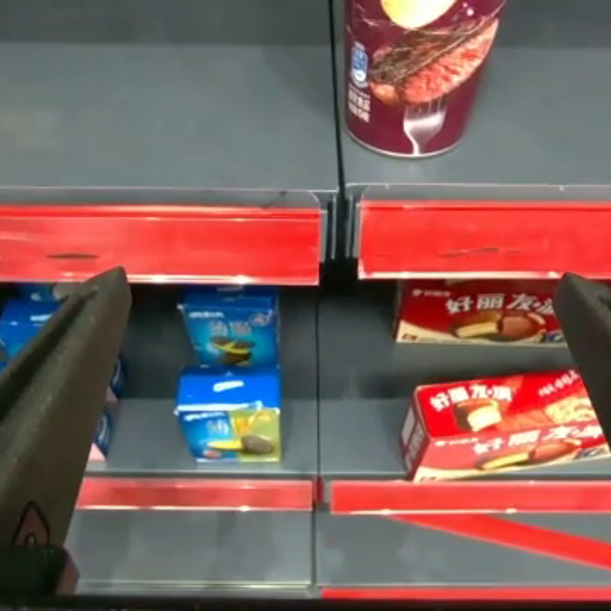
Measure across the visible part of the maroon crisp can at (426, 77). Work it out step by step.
Physical span ≈ 6.3 cm
Edge pixels: (346, 76), (478, 79)
Apparent span = √((478 - 346)² + (79 - 76)²) = 132 px
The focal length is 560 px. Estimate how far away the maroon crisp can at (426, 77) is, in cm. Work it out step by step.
Distance = focal length · physical span / apparent span = 560 · 6.3 / 132 = 26.7 cm
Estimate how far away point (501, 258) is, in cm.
28.5
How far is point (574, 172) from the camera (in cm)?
28.3
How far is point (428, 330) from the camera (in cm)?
68.7
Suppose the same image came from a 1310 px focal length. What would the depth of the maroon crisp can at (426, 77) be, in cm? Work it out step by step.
Distance = focal length · physical span / apparent span = 1310 · 6.3 / 132 = 62.5 cm
